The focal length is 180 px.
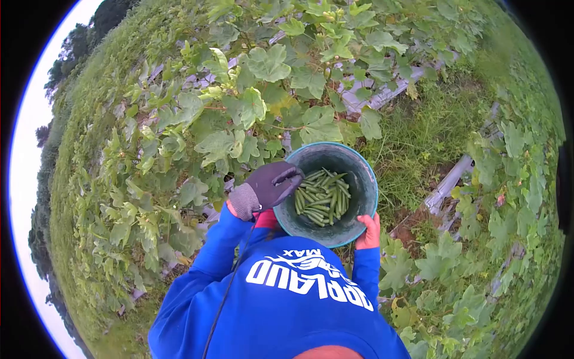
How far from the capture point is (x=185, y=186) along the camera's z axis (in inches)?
24.69

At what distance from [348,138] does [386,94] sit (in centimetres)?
76.3

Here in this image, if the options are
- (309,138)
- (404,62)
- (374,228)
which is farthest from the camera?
(404,62)

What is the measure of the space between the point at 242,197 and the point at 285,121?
0.517 metres

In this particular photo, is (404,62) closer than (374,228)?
No

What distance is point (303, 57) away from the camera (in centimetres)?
58.2

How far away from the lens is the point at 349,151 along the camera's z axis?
49.9 cm

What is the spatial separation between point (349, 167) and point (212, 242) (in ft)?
1.602

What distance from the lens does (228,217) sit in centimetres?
32.9

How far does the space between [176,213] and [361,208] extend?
2.019ft

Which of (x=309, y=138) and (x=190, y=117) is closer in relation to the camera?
(x=190, y=117)

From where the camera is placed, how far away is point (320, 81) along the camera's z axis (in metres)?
0.516

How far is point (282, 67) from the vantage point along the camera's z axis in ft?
1.334

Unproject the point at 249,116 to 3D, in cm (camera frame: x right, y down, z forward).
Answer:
(-9.6, -16.4, 39.6)

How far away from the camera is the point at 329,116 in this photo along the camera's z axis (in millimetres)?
586

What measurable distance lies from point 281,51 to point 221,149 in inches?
12.34

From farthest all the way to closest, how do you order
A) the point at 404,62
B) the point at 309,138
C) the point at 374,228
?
the point at 404,62 > the point at 309,138 > the point at 374,228

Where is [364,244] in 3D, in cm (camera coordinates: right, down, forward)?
(20.0, 15.4, 45.1)

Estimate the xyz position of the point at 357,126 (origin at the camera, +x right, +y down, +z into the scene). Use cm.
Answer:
(29.3, -26.9, 74.0)

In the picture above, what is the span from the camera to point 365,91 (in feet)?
2.191

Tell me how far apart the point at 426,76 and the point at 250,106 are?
3.783 feet

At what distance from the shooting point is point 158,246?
2.287 feet
